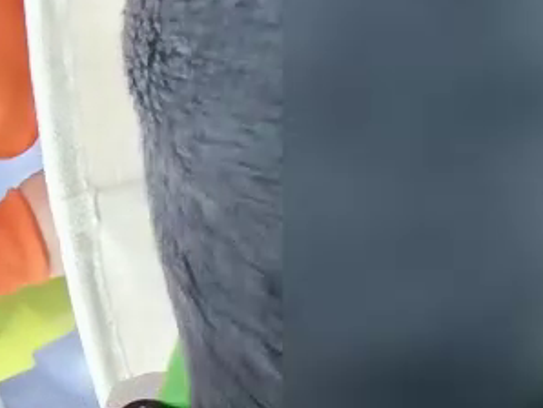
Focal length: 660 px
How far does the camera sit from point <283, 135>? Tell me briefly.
Its depth is about 8.0cm.
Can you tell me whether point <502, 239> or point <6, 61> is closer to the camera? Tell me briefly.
point <502, 239>
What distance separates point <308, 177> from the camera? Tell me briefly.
Point <308, 177> sits about 8.0cm away.
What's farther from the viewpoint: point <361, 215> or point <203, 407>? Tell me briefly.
point <203, 407>
